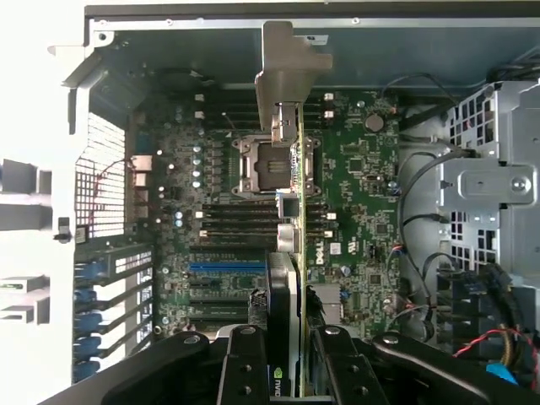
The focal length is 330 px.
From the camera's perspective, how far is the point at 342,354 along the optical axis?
90mm

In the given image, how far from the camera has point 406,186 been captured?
0.386 meters

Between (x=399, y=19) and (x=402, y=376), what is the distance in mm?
244

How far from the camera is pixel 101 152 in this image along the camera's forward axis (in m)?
0.309

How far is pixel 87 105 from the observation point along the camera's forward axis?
10.21 inches

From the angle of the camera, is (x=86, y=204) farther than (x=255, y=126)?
No

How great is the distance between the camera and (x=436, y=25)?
242 mm

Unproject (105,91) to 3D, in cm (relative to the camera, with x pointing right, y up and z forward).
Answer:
(-14.2, 9.9, 28.4)

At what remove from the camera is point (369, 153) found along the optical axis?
1.268 feet

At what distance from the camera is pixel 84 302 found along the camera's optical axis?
27.0cm

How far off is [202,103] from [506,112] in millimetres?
309

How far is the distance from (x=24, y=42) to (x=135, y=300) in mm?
364

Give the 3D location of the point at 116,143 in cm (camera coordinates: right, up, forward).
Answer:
(-15.7, 6.5, 33.9)

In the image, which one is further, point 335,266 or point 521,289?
point 335,266

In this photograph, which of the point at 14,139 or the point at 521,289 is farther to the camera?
the point at 14,139

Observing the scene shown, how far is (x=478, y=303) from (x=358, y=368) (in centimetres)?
28.7

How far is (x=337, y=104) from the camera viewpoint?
38.8 centimetres

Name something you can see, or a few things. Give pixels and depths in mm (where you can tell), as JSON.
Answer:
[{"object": "gpu", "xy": [291, 287], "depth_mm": 130}, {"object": "bent grey metal bracket", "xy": [284, 76]}, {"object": "green motherboard", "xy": [364, 185], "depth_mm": 386}, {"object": "CPU socket", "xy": [267, 164], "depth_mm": 386}]
